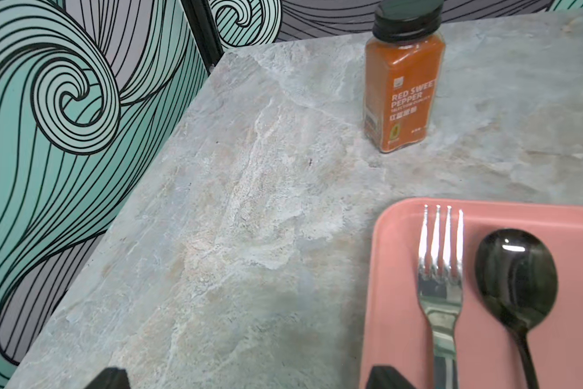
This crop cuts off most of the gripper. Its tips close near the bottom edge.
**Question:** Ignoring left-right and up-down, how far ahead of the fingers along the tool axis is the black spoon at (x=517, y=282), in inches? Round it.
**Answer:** 3 in more.

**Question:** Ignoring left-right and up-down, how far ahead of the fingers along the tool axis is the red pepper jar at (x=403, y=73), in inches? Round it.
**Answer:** 7 in more.

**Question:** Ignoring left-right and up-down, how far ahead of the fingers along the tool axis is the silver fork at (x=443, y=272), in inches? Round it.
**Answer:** 4 in more.

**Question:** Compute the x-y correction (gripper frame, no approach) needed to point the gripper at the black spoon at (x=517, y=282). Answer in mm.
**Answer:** You'd move 150 mm to the right and 22 mm down.

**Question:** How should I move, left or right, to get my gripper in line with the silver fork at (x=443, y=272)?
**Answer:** The answer is right.

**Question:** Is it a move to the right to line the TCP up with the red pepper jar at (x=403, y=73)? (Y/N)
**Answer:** Y

